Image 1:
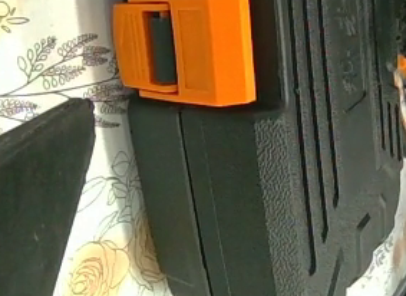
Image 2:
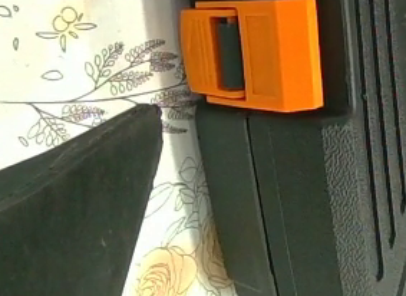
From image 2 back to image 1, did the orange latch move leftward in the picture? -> yes
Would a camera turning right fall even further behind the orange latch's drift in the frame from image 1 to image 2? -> no
